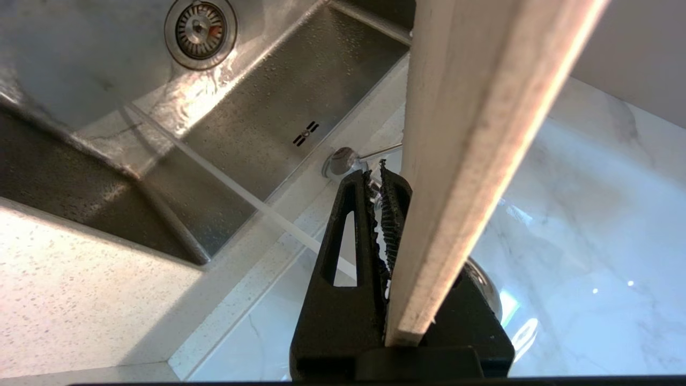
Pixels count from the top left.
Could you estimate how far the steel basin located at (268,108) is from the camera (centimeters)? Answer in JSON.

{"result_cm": 58.2}

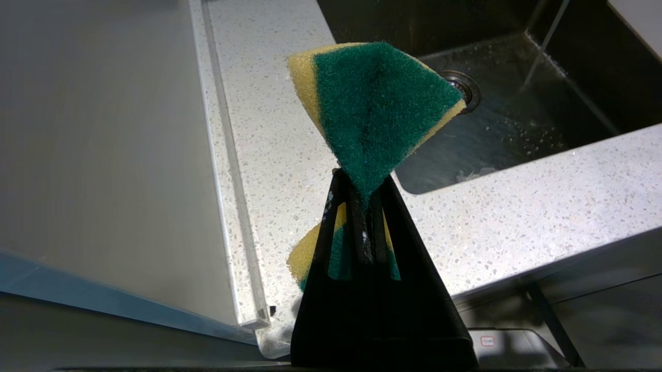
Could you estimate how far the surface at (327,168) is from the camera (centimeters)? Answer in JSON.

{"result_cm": 28.8}

